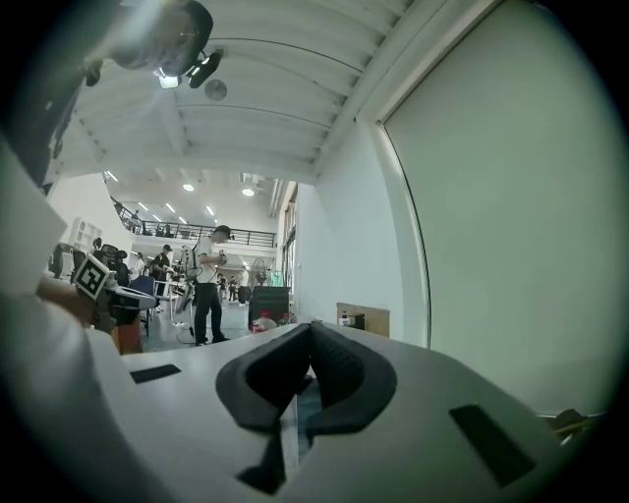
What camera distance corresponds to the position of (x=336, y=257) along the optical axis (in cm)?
139.9

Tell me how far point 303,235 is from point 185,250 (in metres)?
1.810

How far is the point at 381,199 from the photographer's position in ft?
2.875

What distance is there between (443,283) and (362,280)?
52.1 cm

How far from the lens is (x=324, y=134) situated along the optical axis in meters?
1.570

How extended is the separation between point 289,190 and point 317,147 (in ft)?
12.200

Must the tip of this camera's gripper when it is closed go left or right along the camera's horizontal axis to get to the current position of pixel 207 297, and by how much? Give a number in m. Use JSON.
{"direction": "left", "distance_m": 1.260}

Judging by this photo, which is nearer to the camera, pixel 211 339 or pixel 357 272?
pixel 357 272

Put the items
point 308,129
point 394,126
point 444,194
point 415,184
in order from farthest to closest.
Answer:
point 308,129 → point 394,126 → point 415,184 → point 444,194

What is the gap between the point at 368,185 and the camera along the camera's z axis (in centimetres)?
101.8

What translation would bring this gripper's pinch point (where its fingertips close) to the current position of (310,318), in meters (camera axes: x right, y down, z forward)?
(-0.019, 0.820, 1.624)

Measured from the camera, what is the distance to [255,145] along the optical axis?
1.682 m

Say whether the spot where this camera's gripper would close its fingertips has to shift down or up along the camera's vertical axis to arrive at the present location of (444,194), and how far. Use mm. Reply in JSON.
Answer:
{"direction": "up", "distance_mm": 368}

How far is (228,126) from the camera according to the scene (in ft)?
4.371

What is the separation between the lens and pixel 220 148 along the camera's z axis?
5.267ft

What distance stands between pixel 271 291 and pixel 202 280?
869 millimetres

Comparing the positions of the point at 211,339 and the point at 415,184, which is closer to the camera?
the point at 415,184

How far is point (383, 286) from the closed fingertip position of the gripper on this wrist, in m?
0.849

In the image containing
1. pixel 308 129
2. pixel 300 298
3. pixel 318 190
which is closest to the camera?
pixel 308 129

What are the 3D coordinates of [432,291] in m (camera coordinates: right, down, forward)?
(0.699, 0.247, 0.698)

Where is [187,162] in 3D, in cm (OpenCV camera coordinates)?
(-170.2, -117.5, 148.2)

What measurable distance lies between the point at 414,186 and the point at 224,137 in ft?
7.142

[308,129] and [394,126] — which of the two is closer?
[394,126]

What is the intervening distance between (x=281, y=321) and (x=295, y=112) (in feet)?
8.020

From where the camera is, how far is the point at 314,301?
5.947 feet

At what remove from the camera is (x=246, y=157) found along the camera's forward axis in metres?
1.725

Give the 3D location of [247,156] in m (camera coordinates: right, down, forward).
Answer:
(-0.884, -1.254, 1.729)
